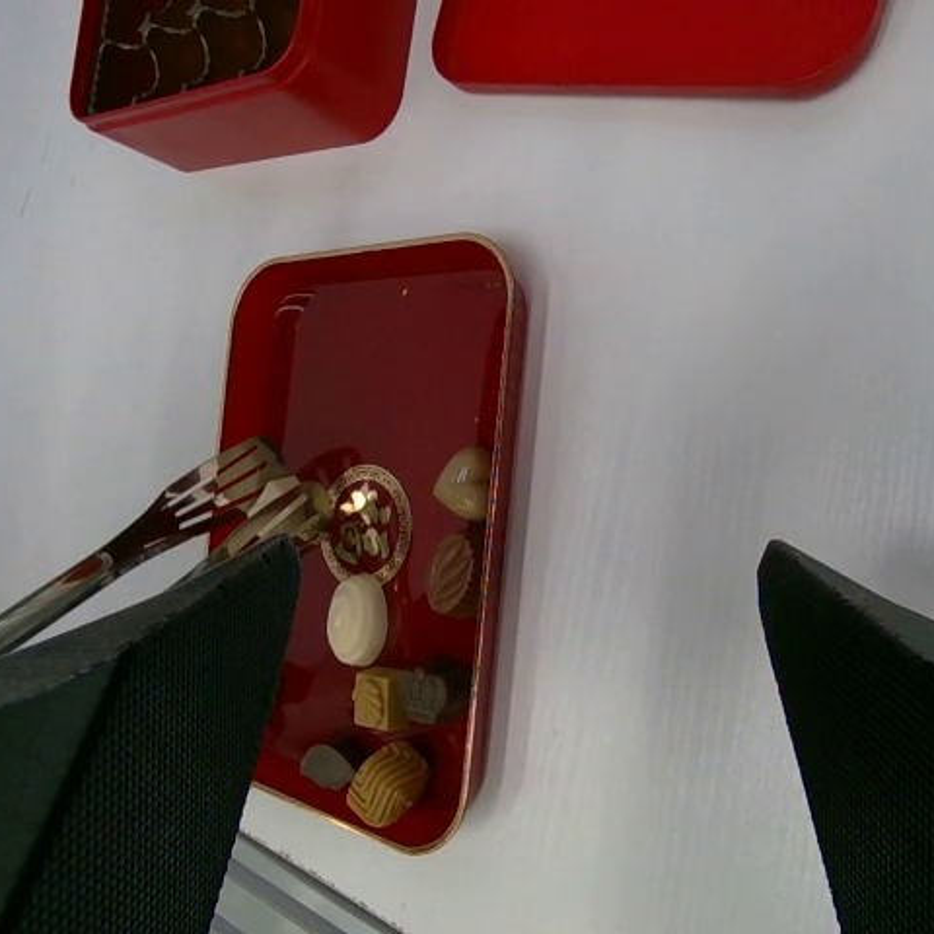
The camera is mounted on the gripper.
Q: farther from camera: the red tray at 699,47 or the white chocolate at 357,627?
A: The white chocolate
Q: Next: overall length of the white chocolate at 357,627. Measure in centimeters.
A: 3.8cm
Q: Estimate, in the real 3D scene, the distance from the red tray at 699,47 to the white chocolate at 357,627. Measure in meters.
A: 0.257m
